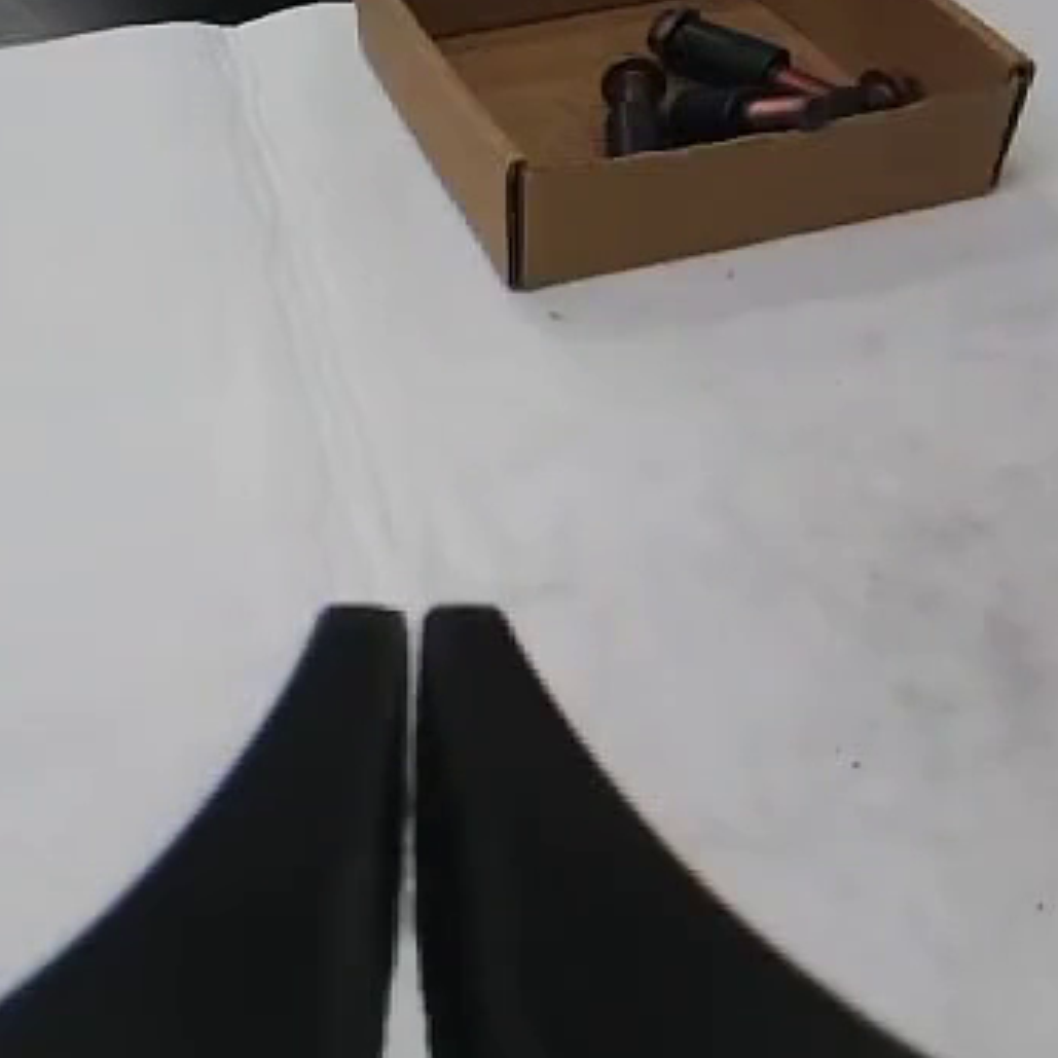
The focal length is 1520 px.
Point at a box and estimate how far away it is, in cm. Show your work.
Location: (763, 183)
Opposite edges: (405, 120), (976, 18)
Apparent size = √((976 - 405)² + (120 - 18)²) = 580 px
Real size ≈ 16.7 cm
Distance from the camera = focal length · real size / apparent size = 1520 · 16.7 / 580 = 43.8 cm
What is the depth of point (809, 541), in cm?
33.0
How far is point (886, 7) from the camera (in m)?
0.471
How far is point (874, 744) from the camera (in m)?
0.288
